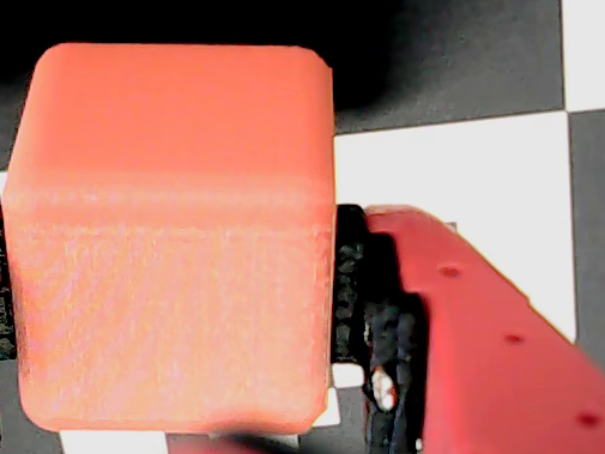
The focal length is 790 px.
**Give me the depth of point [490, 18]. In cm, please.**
7.2 cm

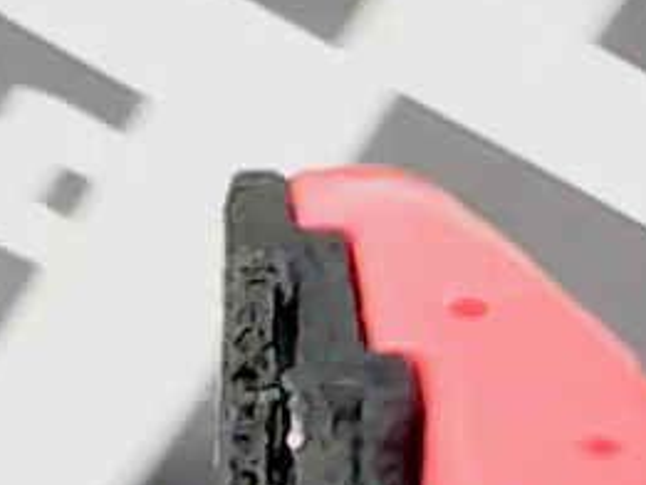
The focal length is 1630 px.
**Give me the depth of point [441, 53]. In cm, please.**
17.1 cm

